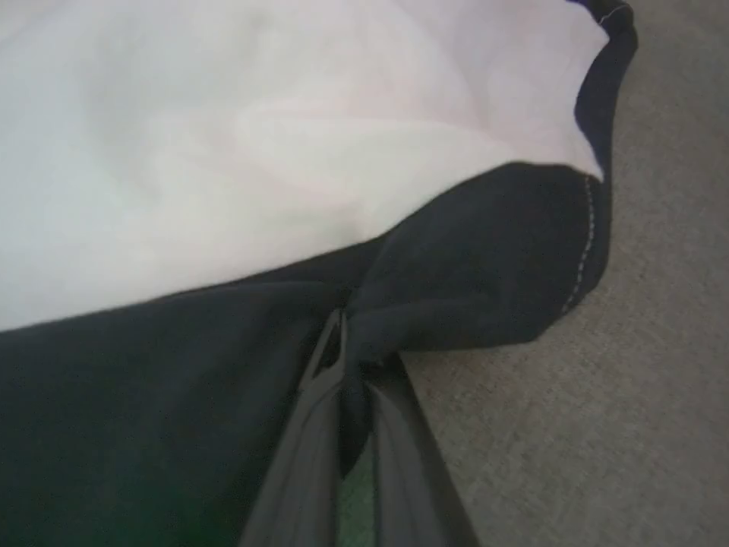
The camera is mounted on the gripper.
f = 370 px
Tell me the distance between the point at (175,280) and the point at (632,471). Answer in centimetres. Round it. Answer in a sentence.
I get 14 centimetres.
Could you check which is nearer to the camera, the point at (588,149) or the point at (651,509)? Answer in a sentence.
The nearer one is the point at (651,509).
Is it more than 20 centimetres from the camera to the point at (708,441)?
nope
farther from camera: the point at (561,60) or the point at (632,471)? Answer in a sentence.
I'd go with the point at (561,60).
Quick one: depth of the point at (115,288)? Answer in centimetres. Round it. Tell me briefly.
Around 10 centimetres.
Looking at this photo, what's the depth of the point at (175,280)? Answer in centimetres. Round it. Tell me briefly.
Maybe 11 centimetres.
